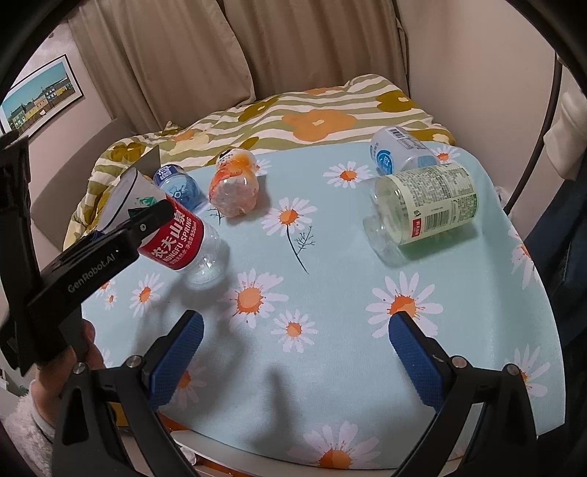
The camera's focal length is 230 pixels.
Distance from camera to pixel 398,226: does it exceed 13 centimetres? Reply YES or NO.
YES
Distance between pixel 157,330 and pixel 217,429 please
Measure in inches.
5.0 inches
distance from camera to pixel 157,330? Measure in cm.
20.2 centimetres
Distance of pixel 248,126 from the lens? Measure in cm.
91.5 centimetres
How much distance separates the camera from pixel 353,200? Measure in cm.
24.4 centimetres
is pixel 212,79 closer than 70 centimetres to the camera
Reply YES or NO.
NO
